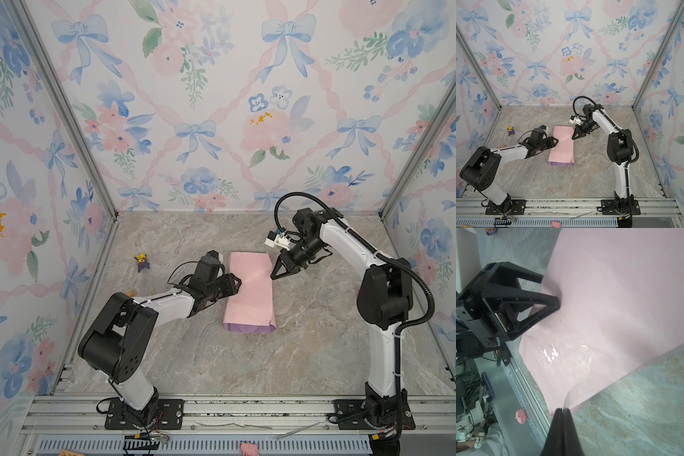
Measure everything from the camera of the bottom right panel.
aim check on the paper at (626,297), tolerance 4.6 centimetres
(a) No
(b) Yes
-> a
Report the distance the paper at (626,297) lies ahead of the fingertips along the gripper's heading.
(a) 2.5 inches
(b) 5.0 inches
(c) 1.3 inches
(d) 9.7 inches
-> c
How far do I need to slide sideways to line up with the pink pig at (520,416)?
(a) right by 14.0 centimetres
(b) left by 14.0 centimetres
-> b
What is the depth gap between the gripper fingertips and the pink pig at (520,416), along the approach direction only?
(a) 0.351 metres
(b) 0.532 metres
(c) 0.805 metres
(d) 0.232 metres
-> d
